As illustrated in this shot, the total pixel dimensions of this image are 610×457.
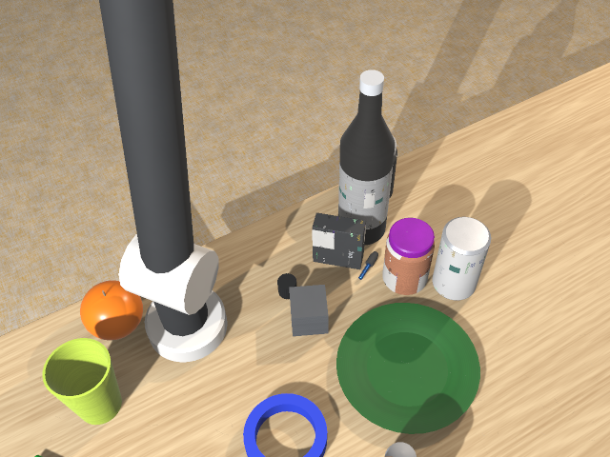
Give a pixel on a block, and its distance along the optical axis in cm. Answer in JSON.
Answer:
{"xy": [309, 309], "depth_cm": 93.3}

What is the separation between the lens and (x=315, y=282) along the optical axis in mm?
1020

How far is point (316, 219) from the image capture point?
0.983 metres

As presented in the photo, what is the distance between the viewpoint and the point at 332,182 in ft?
7.106

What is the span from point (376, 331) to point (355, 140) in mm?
270

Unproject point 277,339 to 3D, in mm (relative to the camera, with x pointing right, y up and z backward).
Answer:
(-38, -156, -963)

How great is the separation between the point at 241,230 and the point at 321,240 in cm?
15.4

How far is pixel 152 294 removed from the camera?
83.7 centimetres

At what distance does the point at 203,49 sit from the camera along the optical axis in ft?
8.504

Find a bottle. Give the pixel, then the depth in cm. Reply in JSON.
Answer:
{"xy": [367, 161], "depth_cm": 91.2}

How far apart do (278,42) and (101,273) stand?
1.158 metres

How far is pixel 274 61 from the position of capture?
2540 mm

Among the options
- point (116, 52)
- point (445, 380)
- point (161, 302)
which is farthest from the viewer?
point (445, 380)

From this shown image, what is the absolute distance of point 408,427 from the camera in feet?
2.836

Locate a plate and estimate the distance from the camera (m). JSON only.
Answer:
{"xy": [408, 367], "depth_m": 0.926}

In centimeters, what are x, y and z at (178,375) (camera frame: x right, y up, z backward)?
(-17.1, -20.0, -93.3)

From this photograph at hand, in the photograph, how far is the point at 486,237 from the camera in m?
0.912

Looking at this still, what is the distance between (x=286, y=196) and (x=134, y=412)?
1.288m

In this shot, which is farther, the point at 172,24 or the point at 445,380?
the point at 445,380

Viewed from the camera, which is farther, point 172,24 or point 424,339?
point 424,339
